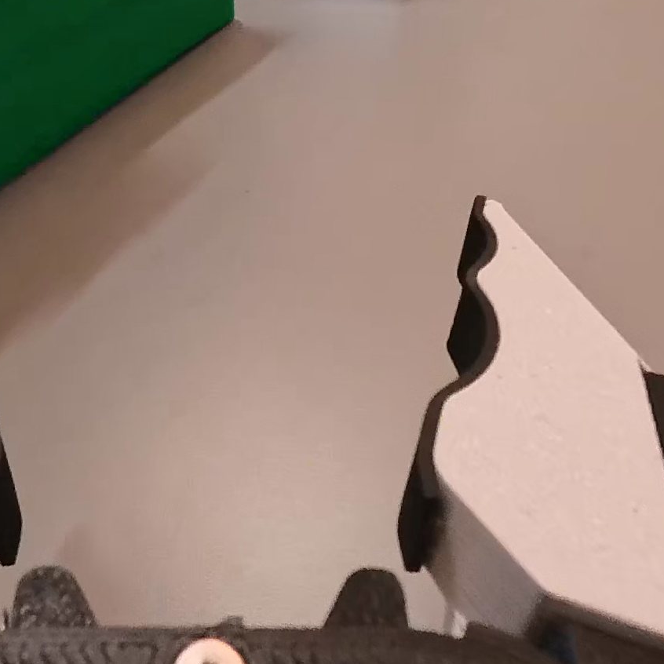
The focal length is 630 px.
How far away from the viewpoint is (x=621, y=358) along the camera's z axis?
0.316 ft

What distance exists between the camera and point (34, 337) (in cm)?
22.6

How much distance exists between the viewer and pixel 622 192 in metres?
0.26

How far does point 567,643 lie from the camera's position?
67 mm

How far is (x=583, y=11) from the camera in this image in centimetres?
35.1

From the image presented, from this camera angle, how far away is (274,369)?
0.22 meters

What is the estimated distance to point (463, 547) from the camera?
0.07m
